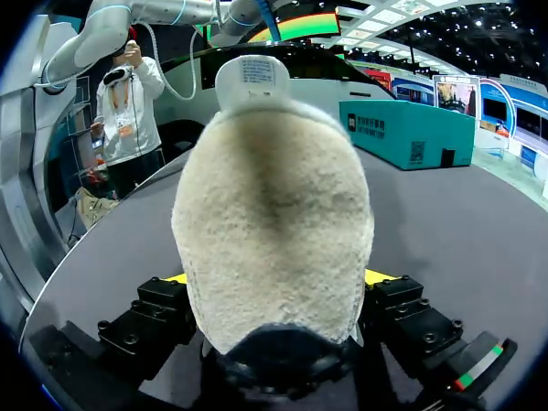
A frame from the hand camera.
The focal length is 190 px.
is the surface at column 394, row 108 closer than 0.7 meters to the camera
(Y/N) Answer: Y
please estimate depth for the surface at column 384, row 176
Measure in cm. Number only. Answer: 30.6
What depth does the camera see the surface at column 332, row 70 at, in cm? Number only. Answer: 209.6
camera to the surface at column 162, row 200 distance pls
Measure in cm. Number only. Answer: 32.3
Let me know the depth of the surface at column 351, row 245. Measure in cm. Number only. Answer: 6.1
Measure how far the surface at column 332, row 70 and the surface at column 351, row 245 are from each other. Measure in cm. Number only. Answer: 284.9
